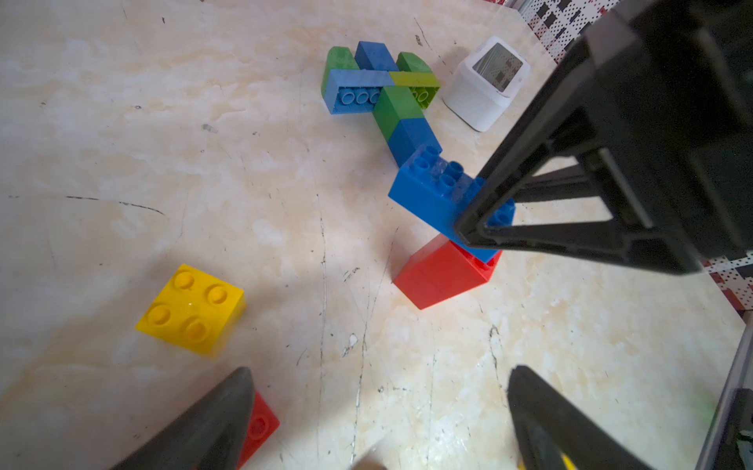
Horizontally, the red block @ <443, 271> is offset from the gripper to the right.
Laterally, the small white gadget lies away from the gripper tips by 5.4 in to the right.
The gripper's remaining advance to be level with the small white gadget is 12.2 in.
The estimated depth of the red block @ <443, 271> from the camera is 6.6 in.
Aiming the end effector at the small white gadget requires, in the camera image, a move up.
